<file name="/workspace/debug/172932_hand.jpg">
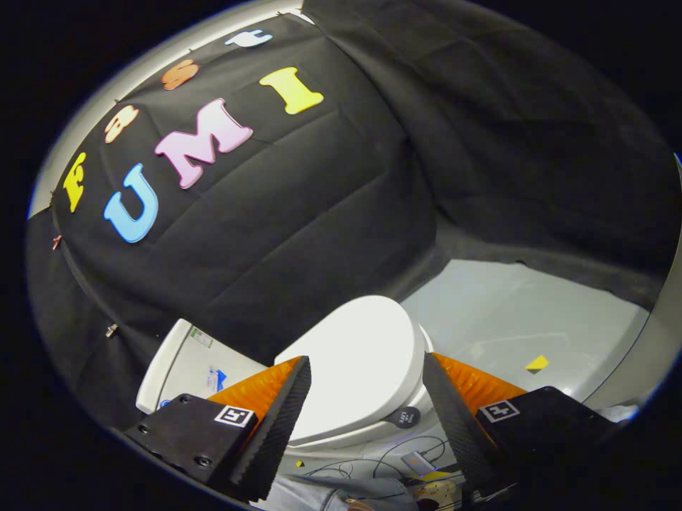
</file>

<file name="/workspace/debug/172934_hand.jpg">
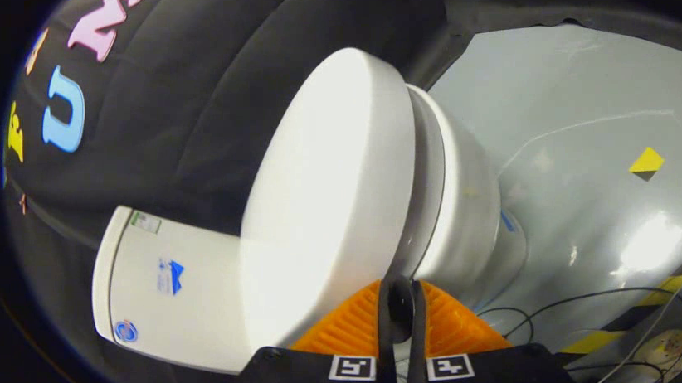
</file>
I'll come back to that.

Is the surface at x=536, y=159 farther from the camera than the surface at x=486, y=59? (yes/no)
No

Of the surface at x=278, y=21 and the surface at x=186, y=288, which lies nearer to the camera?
surface at x=186, y=288

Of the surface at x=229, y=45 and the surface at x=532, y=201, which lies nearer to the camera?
surface at x=532, y=201

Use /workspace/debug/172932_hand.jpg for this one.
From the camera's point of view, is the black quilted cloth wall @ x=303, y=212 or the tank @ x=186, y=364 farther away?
black quilted cloth wall

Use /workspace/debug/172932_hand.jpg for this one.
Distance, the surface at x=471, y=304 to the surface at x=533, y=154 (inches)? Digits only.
24.9

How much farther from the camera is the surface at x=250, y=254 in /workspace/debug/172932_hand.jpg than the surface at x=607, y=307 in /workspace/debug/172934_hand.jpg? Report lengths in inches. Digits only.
26.6

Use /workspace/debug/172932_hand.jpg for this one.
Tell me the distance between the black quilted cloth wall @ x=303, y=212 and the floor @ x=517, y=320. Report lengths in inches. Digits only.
34.3

